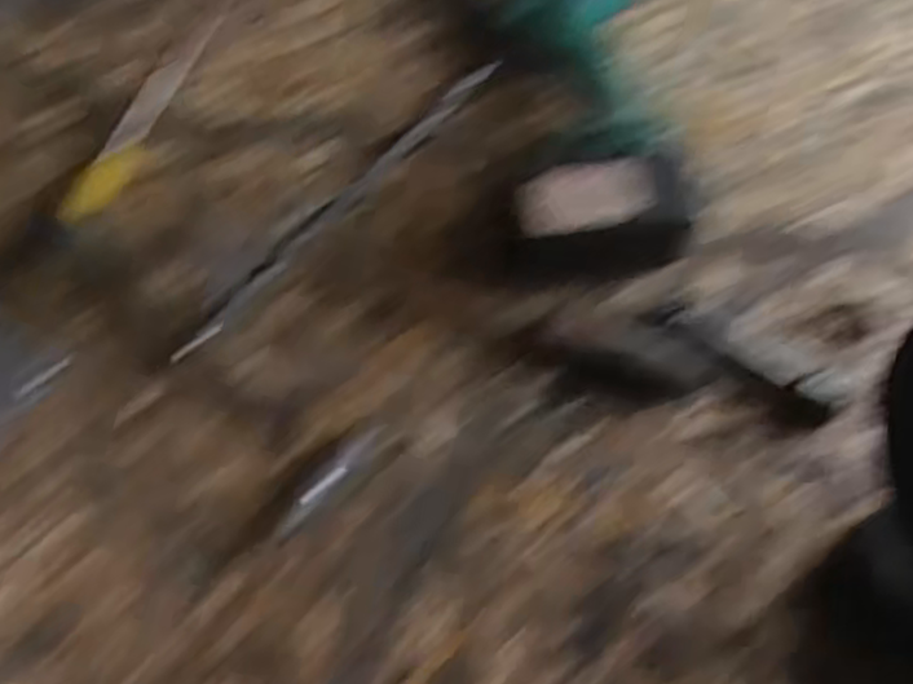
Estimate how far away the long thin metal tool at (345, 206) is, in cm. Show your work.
Edges: (166, 359), (496, 60)
Actual size across the view ≈ 29.7 cm
Size in the image = sqrt((496 - 166)^2 + (359 - 60)^2) = 445 px
Focal length ≈ 980 px
Depth = focal length * actual size / size in the image = 980 * 29.7 / 445 = 65.4 cm
